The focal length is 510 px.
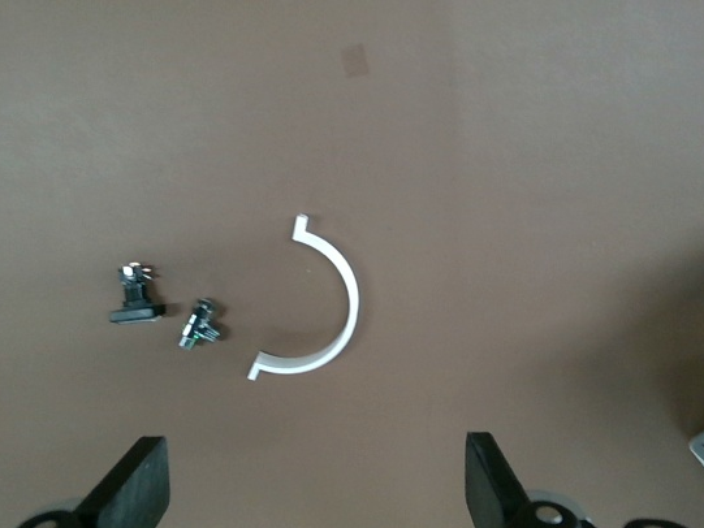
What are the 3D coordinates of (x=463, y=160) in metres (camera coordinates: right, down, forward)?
(0.115, -0.107, 0.519)

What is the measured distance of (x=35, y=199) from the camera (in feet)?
1.80

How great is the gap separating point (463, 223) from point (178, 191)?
0.31 metres

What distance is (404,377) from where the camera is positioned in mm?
576

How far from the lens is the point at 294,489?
616 millimetres

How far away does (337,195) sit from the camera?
533 millimetres

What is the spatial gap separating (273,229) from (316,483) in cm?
31.3

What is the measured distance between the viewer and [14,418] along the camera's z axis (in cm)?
61.1

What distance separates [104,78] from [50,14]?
0.08 metres

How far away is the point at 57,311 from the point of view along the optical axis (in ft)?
1.89

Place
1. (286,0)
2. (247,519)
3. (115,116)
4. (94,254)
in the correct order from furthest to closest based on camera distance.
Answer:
(247,519) > (94,254) > (115,116) > (286,0)

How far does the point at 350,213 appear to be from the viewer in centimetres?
53.6

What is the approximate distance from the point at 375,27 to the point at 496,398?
16.58 inches

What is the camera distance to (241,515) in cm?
62.9

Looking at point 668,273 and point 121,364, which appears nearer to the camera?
point 668,273

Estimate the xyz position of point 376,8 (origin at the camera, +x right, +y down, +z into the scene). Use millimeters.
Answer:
(24, -251, 488)

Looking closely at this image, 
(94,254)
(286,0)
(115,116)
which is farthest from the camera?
(94,254)

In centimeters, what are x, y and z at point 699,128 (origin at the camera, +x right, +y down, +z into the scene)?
(34.9, -13.7, 50.1)

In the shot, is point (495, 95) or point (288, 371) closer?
point (495, 95)

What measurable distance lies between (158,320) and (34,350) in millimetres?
158

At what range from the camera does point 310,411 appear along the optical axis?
1.940ft

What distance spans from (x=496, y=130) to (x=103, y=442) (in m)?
0.58
